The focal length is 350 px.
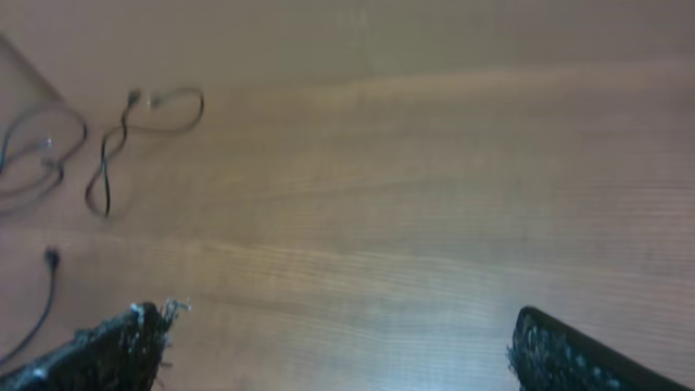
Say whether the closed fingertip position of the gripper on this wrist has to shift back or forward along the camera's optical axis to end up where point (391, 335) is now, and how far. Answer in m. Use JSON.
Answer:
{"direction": "forward", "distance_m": 0.266}

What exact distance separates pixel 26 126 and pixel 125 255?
0.635 meters

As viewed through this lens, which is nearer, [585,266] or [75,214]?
[585,266]

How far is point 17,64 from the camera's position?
2.802 ft

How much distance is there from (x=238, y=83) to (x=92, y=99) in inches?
16.85

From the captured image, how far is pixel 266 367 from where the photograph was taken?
369mm

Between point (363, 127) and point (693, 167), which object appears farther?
point (363, 127)

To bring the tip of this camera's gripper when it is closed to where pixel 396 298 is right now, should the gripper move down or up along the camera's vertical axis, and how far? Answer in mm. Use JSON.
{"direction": "down", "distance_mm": 79}

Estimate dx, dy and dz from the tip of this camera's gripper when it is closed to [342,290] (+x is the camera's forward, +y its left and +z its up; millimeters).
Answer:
(310, 2, -76)

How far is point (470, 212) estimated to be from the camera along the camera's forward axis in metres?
0.430

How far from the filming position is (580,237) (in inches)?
14.95

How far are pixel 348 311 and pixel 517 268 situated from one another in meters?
0.188

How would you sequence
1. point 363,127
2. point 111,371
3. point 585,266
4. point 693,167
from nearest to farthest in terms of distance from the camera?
1. point 111,371
2. point 585,266
3. point 693,167
4. point 363,127

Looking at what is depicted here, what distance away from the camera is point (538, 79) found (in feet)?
1.813

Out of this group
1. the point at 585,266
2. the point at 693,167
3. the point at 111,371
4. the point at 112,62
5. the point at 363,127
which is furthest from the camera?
the point at 112,62

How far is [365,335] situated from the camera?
367 mm

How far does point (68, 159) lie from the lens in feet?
2.370

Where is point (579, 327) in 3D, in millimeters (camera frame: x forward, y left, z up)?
(326, -219, -125)

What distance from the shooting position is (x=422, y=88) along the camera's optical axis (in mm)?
603

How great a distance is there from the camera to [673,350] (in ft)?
0.985

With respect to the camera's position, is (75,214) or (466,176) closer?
(466,176)

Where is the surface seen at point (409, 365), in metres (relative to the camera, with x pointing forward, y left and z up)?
(0.339, -0.063, -0.166)

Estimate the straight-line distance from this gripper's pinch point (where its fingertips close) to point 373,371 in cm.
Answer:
28.7

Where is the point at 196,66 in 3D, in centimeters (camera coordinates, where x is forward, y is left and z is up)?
(74.2, 31.4, 26.9)

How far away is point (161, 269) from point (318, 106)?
0.367 m

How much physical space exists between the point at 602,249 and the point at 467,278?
0.142 meters

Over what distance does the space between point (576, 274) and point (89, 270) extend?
632mm
